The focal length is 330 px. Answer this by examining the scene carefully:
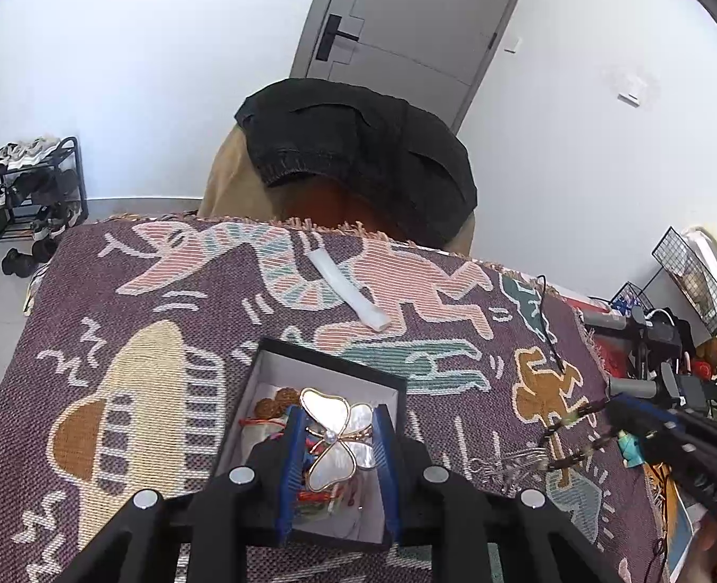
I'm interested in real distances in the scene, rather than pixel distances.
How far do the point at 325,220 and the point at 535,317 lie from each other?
0.390 m

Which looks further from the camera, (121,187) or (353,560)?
(121,187)

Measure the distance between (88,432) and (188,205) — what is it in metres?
1.610

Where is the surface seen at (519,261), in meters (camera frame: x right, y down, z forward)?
(0.627, -0.131, 1.158)

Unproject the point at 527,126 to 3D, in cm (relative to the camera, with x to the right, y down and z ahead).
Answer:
(70.4, -70.4, 109.9)

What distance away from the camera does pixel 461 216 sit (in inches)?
23.68

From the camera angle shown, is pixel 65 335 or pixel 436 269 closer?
pixel 65 335

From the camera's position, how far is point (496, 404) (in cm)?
30.5

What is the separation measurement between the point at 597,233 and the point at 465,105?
1.008m

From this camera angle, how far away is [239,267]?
325 millimetres

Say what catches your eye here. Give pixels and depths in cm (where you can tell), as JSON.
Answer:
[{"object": "open black box", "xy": [323, 357], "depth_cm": 21.4}, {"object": "white strip", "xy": [350, 290], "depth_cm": 34.4}, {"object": "dark bead bracelet", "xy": [572, 418]}, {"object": "white mother-of-pearl butterfly brooch", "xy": [333, 438], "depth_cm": 11.8}, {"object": "black garment", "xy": [360, 147], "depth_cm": 52.3}, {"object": "thin black cable", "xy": [541, 314]}]

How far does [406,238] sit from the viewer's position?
1.949 ft

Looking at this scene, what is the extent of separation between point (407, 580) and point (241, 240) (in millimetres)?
352

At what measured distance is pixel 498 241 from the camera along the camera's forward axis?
127.8cm

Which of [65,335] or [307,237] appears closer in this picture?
[65,335]

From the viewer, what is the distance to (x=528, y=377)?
0.352 meters

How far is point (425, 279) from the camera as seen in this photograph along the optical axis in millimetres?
413

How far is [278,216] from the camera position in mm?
504
